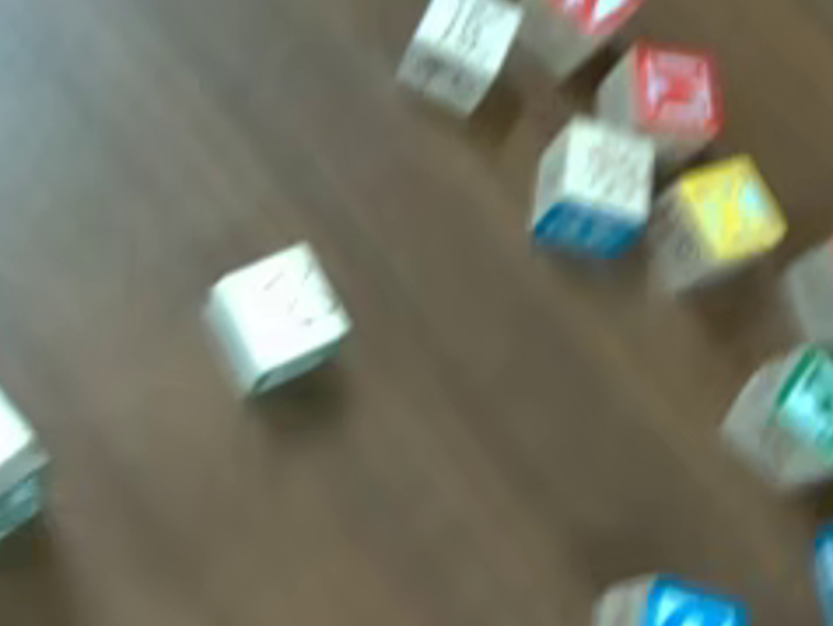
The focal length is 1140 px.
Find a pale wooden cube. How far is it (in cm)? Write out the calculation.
Position in the image: (278, 316)
Opposite edges: (250, 267), (302, 371)
Size in pixels = sqrt((302 - 250)^2 + (371 - 267)^2) = 116 px
True size ≈ 3.3 cm
Depth = focal length * true size / size in pixels = 1140 * 3.3 / 116 = 32.4 cm
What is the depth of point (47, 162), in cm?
36.6
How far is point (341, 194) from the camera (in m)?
0.383
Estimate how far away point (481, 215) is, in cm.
39.1
